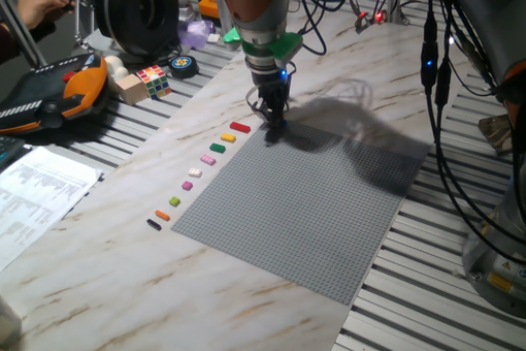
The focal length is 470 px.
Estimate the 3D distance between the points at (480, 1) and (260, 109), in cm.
58.0
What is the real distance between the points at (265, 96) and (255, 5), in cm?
22.6
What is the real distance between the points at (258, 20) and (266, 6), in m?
0.032
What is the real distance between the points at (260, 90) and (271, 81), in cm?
3.9
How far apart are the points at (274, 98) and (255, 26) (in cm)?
19.8
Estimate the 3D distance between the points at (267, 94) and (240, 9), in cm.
21.4
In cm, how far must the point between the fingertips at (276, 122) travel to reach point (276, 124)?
2.3
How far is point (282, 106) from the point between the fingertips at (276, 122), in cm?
4.2
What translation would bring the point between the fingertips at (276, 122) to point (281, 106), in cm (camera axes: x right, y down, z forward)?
1.2, -3.2, -2.5
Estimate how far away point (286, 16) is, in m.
0.889
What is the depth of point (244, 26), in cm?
86.9
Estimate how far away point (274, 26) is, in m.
0.874
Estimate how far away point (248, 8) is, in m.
0.827
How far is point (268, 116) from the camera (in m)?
1.047
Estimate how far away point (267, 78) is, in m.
0.976
